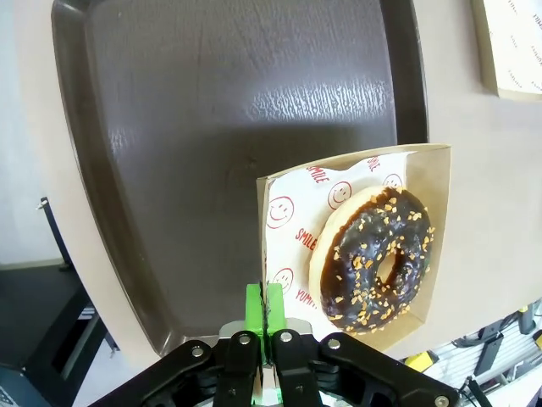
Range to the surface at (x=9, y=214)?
Approximately 105.9 centimetres.
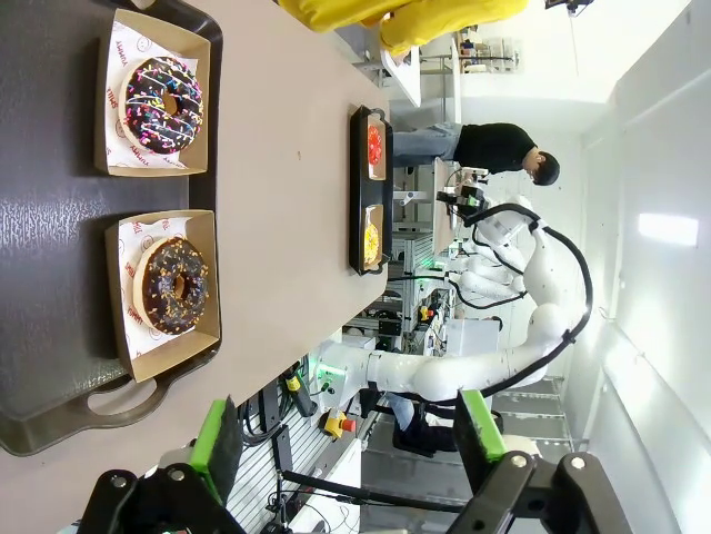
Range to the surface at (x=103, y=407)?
Approximately 30.5 centimetres.
